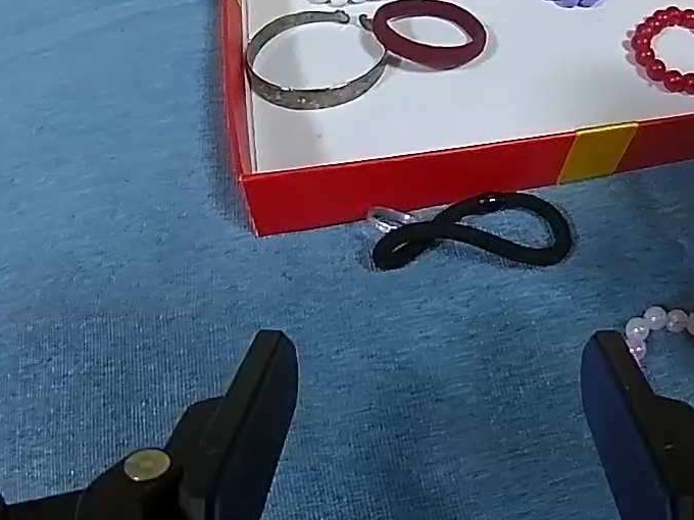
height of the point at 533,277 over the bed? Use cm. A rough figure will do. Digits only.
0

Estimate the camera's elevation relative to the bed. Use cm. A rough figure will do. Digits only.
18

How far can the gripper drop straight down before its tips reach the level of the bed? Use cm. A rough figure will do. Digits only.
6

